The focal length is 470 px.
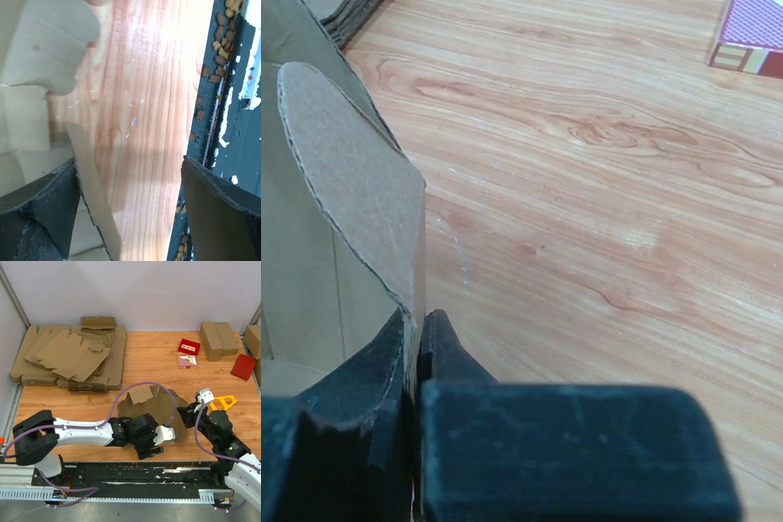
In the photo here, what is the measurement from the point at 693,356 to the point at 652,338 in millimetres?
22

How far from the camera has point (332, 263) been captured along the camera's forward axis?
200 millimetres

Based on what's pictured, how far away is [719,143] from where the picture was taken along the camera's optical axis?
12.96 inches

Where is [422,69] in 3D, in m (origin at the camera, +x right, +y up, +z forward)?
(-0.080, 0.155, 0.367)

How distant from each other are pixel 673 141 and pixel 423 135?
0.566 ft

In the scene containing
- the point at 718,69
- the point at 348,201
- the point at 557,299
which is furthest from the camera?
the point at 718,69

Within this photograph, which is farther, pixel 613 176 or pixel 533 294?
pixel 613 176

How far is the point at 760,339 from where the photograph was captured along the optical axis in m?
0.274

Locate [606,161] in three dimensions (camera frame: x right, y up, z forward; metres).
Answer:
(0.055, 0.066, 0.325)

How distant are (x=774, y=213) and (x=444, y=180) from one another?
0.205 metres

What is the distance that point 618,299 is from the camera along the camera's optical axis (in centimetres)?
28.4

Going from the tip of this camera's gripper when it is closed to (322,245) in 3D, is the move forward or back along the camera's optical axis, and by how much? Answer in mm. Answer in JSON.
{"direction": "forward", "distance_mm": 49}

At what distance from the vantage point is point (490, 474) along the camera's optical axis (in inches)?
1.19

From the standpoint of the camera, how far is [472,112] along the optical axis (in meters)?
0.347

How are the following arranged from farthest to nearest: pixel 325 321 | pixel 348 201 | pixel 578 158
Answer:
pixel 578 158, pixel 325 321, pixel 348 201

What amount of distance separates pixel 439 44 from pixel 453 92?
0.057 metres

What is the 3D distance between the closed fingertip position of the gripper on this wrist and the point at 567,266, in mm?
159

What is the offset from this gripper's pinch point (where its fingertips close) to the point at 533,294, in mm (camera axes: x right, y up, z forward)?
(38, -3, 140)

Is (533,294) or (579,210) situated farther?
(579,210)

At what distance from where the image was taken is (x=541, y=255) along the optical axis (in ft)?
0.973

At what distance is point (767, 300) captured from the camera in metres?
0.283

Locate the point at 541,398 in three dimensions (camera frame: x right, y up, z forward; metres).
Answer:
(0.001, -0.010, 0.034)

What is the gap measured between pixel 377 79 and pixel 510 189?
0.154m

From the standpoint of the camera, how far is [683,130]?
0.334 m

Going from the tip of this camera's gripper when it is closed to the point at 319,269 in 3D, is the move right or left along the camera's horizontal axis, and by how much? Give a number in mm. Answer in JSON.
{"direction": "left", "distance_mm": 62}

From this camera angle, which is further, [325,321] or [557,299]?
[557,299]

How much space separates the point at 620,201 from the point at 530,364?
120 millimetres
